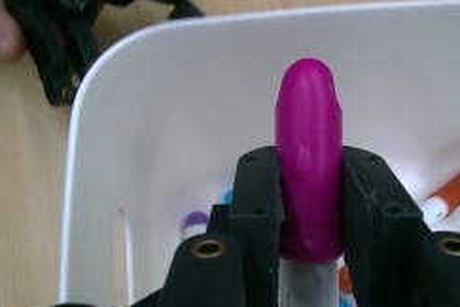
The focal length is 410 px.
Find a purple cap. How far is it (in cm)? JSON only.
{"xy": [309, 108], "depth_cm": 9.5}
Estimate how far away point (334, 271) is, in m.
0.09
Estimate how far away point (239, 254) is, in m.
0.07
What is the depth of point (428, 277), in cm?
6.6
